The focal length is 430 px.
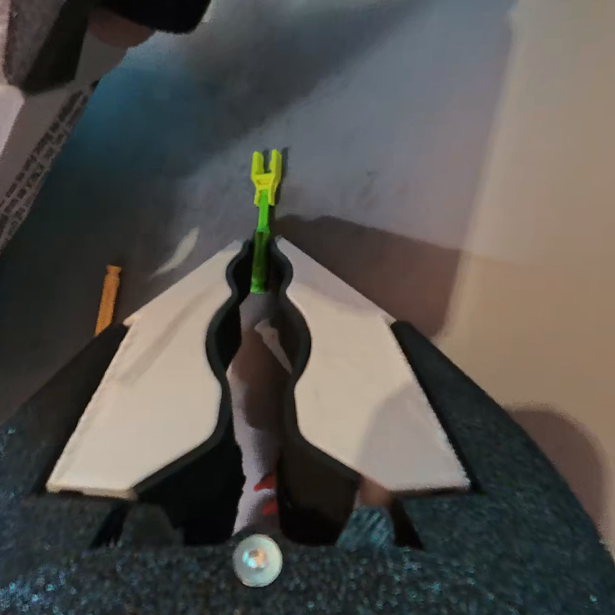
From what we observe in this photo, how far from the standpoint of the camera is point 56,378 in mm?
78

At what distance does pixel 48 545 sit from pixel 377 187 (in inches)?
5.13

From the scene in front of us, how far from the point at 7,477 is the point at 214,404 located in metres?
0.033

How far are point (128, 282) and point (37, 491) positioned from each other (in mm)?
115

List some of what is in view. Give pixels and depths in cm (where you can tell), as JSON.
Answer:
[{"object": "tan rod", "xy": [107, 299], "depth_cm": 15.9}, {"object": "yellow-green clip connector", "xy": [265, 181], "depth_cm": 14.8}, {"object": "pale counter", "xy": [582, 274], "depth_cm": 13.1}, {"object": "short green rod", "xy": [261, 247]}]

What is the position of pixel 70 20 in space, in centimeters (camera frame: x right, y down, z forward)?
(-3.4, -4.1, 5.6)

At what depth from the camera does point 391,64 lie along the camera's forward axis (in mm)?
149

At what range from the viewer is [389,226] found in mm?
144

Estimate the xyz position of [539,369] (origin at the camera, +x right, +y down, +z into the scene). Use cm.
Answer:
(6.6, 1.7, 13.1)

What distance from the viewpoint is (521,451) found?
2.87 inches

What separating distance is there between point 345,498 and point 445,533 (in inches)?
0.61

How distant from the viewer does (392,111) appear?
5.81 inches

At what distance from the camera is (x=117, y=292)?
0.534ft

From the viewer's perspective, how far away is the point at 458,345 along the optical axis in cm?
13.6

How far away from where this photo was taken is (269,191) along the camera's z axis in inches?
5.82
